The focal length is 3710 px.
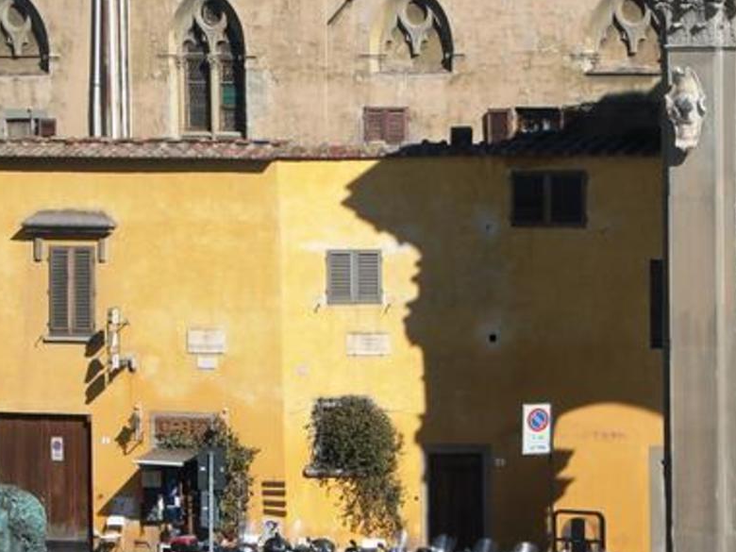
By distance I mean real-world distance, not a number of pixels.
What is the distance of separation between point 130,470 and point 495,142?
6324mm

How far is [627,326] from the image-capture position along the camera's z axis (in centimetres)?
4580

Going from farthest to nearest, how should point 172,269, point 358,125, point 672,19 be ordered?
point 358,125 → point 172,269 → point 672,19

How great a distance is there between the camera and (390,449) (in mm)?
46674

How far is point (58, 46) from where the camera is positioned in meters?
58.8

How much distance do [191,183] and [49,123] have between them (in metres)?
12.0

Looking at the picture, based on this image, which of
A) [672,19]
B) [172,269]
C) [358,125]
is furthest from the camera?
[358,125]

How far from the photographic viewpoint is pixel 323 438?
4661cm

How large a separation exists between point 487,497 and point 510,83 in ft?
35.4

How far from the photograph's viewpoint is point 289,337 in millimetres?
46921

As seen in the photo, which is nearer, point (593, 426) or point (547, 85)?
point (593, 426)

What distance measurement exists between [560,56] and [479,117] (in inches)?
66.4

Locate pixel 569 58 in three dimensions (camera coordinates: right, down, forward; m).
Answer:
(2.99, -3.22, 55.13)

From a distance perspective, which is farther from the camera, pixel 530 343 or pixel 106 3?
pixel 106 3

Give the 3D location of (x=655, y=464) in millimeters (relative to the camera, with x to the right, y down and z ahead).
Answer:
(3488, 2291, 45242)

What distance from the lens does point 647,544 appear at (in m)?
45.4

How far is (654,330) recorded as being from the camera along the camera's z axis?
45588mm

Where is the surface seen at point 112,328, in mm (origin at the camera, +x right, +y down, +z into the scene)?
(-3281, 680, 47630)

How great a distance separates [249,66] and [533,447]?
15.7m

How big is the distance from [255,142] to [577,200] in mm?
4607

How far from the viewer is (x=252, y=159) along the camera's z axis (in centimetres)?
4661

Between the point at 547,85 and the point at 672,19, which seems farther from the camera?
the point at 547,85

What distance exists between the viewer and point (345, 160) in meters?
46.7
